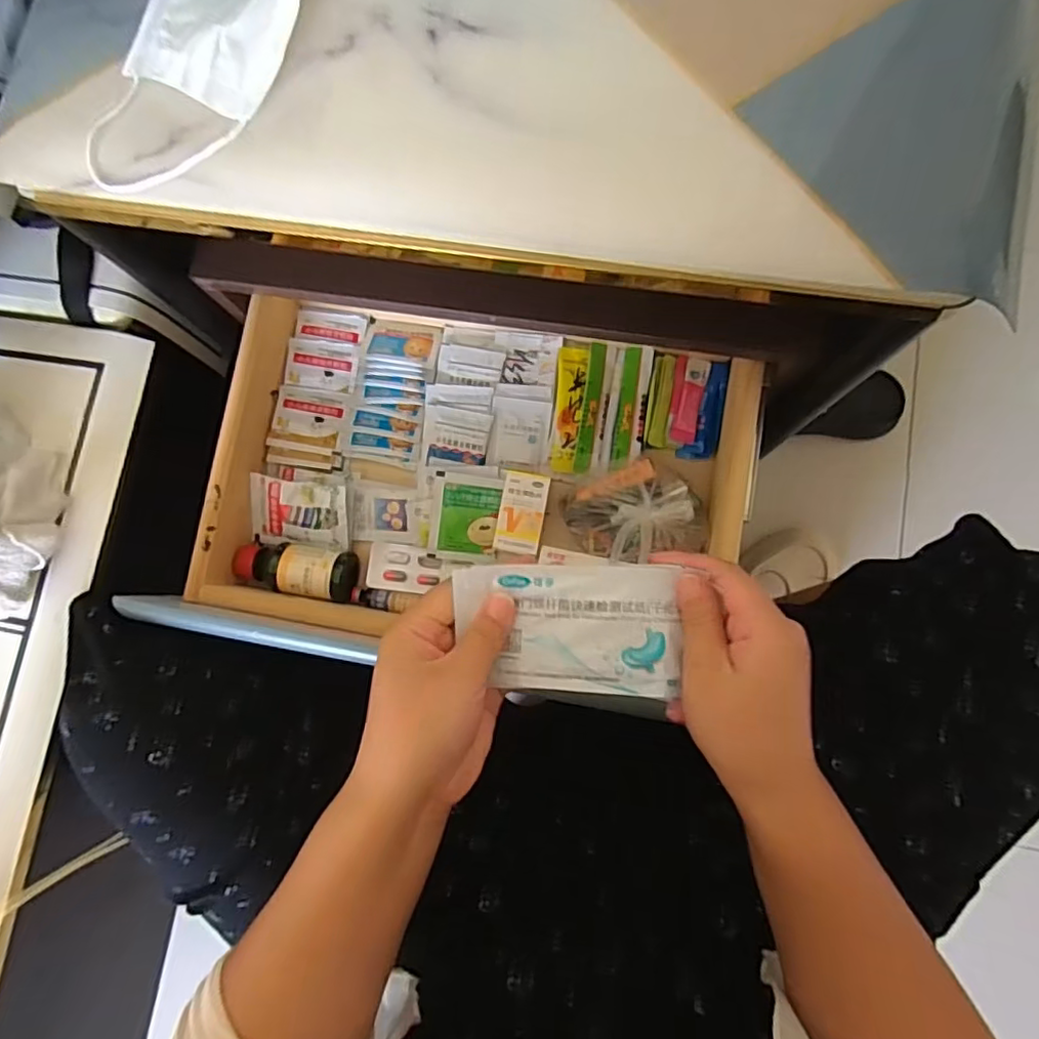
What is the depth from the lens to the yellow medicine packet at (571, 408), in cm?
51.7
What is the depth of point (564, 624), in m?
0.304
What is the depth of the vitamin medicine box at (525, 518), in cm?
49.6
